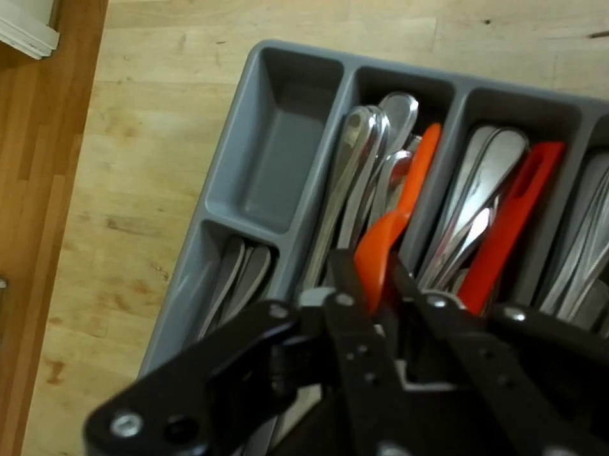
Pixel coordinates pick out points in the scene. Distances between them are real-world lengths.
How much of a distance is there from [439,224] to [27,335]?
1.534 m

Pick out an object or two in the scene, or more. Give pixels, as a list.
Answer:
- spoon (419,168)

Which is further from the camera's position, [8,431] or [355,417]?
[8,431]

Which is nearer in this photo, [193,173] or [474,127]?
[474,127]

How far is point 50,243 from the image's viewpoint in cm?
144.9

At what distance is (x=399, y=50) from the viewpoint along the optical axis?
318mm

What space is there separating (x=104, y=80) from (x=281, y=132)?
173mm

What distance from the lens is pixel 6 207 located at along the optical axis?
152.3 cm

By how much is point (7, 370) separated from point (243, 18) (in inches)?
60.65

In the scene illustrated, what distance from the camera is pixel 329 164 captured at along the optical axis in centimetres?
28.7

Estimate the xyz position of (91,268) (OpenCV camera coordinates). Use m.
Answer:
(-0.172, 0.033, 0.370)

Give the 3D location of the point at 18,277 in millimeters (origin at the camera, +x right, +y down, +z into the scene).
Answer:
(-929, 163, 1472)

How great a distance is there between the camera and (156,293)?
35.1 centimetres

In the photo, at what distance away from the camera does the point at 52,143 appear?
1.494 meters

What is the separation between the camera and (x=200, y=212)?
29.7 centimetres

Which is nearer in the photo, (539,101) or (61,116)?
(539,101)

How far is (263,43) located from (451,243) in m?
0.169

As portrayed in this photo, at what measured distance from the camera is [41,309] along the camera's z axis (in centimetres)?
142.8
